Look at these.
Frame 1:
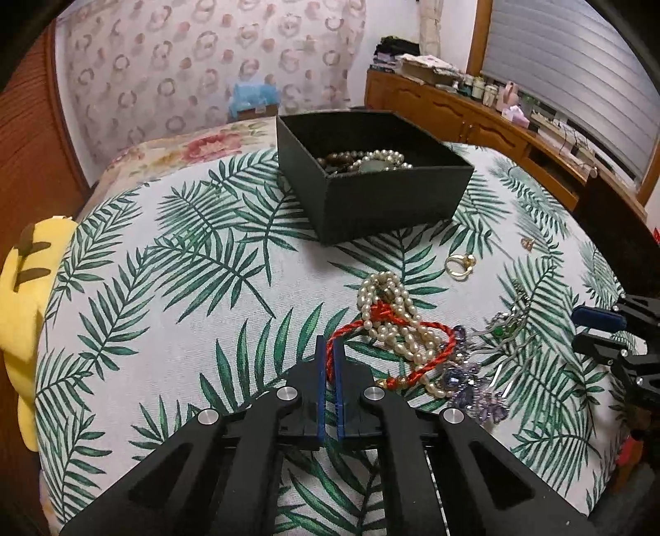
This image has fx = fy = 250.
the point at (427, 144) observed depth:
20.2 cm
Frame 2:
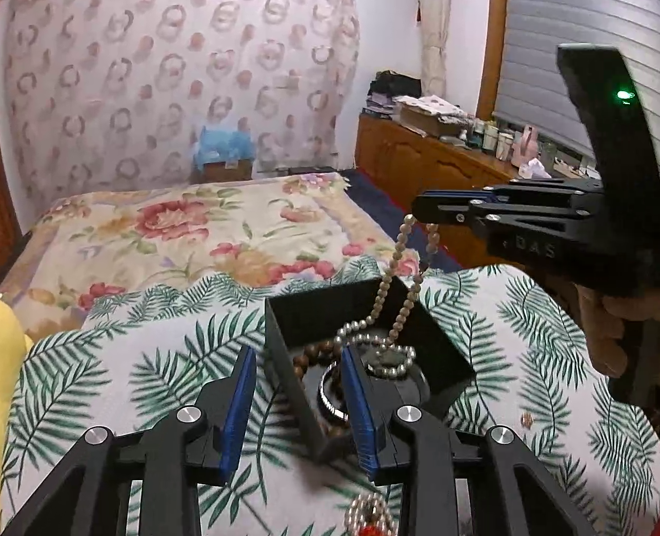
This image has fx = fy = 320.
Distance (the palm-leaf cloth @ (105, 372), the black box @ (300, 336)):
18.6 cm
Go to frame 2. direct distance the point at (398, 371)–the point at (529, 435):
15.2 cm
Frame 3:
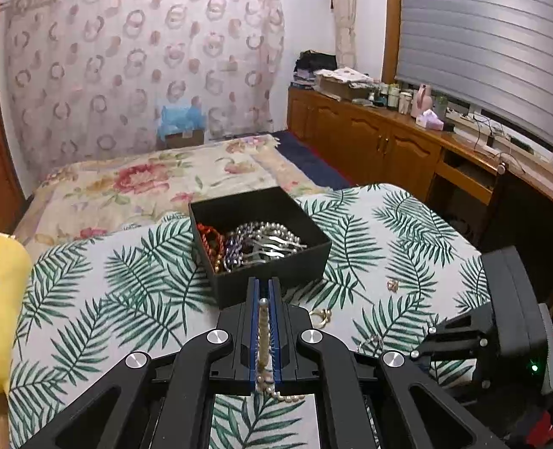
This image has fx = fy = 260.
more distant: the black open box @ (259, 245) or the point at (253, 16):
The point at (253, 16)
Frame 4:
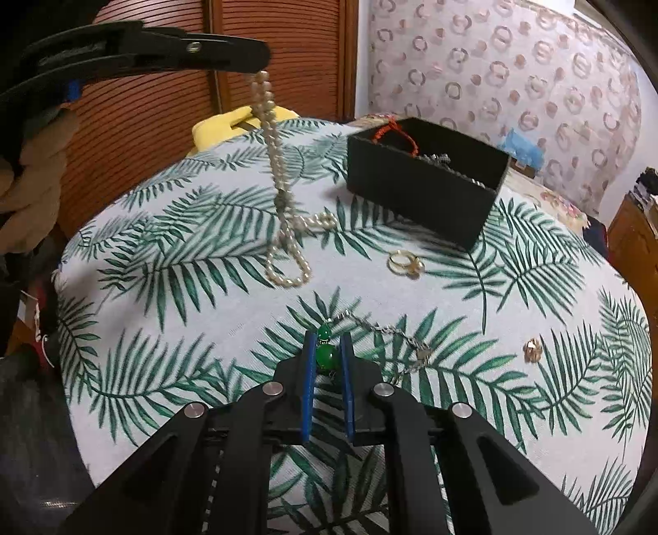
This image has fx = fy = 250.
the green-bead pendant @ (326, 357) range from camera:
12.0 cm
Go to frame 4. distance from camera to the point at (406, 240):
18.7 cm
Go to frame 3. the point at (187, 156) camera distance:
126.0 cm
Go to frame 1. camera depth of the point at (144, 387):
10.7 cm
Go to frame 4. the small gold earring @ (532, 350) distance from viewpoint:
12.2 cm
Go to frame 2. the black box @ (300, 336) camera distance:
28.2 cm
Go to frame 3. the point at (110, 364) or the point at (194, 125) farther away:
The point at (194, 125)
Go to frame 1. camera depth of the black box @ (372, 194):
15.0 cm
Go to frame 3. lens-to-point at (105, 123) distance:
158.7 cm
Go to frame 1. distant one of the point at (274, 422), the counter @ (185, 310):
The counter @ (185, 310)
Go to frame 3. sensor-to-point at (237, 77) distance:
190.0 cm
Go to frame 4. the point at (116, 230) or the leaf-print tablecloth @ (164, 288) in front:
The leaf-print tablecloth @ (164, 288)
